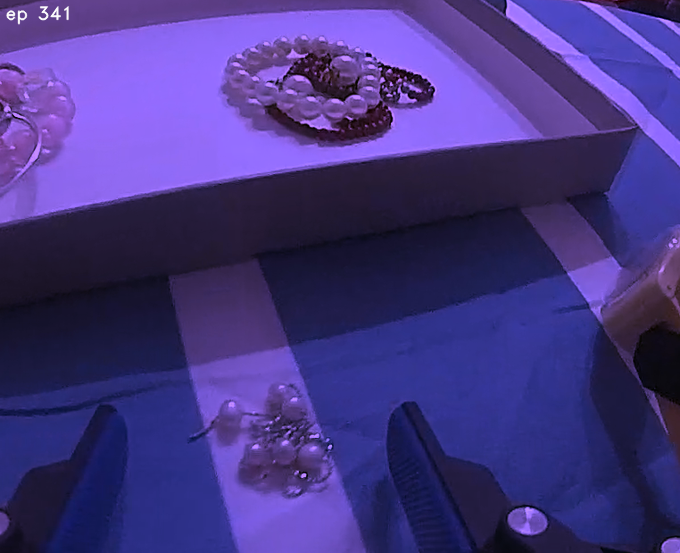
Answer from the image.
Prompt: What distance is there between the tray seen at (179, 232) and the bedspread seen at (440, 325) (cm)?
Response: 7.9 centimeters

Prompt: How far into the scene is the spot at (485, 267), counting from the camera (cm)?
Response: 17.8 centimeters

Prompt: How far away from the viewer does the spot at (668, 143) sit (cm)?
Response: 26.8 centimeters

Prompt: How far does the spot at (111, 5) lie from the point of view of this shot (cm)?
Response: 25.7 centimeters

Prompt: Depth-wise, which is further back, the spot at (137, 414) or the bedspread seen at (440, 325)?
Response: the bedspread seen at (440, 325)

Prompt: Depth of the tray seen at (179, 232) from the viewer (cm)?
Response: 14.3 centimeters

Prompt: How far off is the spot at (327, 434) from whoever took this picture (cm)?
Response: 13.2 centimeters

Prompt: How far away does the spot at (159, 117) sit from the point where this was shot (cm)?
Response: 20.8 centimeters

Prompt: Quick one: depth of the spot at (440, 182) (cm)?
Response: 16.9 centimeters

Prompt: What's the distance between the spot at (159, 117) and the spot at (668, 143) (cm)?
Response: 27.0 centimeters

